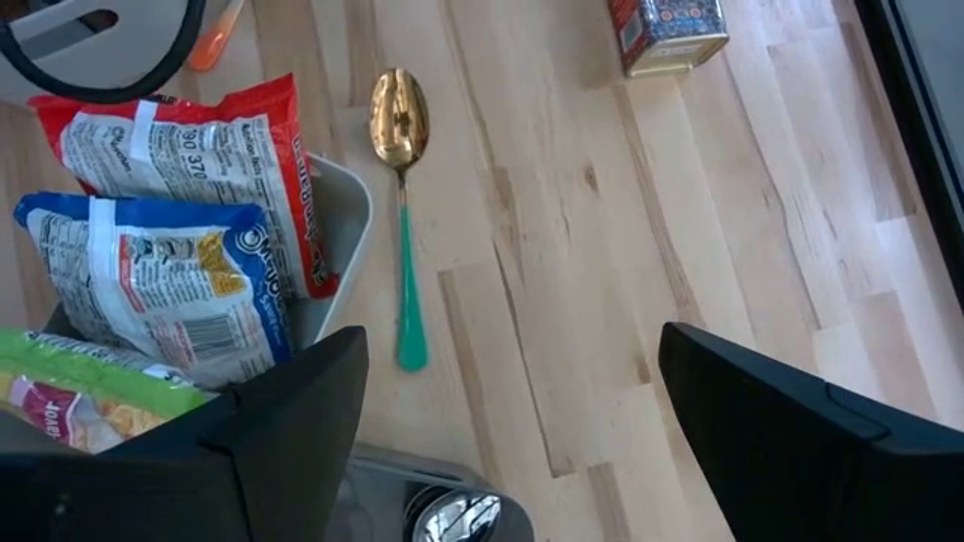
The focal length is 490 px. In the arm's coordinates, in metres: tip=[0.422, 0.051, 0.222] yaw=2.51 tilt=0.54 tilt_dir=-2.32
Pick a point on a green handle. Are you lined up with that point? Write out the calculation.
Green handle: pixel (413, 344)
Spot straight below the gripper: (470, 352)
Gap right in the picture: about -0.039 m
Gap up in the picture: about 0.005 m
Picture right, in the arm's axes = (cos(yaw), sin(yaw)) = (cos(2.51), sin(2.51)) = (-0.807, 0.590)
Picture up, in the arm's axes = (-sin(yaw), cos(yaw)) = (-0.590, -0.807)
Move = gap right * picture right + gap up * picture up = -0.039 * (-0.807, 0.590) + 0.005 * (-0.590, -0.807) = (0.029, -0.027) m
New position = tip + move = (0.422, 0.051) + (0.029, -0.027) = (0.451, 0.024) m
Distance to move = sqrt(0.029^2 + (-0.027)^2) = 0.040 m
Lined up (within 0.02 m)? 0.040 >= 0.02, so no
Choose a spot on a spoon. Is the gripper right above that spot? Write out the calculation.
Spoon: pixel (399, 110)
Spot straight below the gripper: (470, 352)
Gap right in the picture: about -0.049 m
Gap up in the picture: about 0.157 m
Picture right, in the arm's axes = (cos(yaw), sin(yaw)) = (cos(2.51), sin(2.51)) = (-0.807, 0.590)
Picture up, in the arm's axes = (-sin(yaw), cos(yaw)) = (-0.590, -0.807)
Move = gap right * picture right + gap up * picture up = -0.049 * (-0.807, 0.590) + 0.157 * (-0.590, -0.807) = (-0.053, -0.156) m
New position = tip + move = (0.422, 0.051) + (-0.053, -0.156) = (0.369, -0.105) m
Distance to move = sqrt((-0.053)^2 + (-0.156)^2) = 0.165 m
Lined up (within 0.02 m)? 0.165 >= 0.02, so no
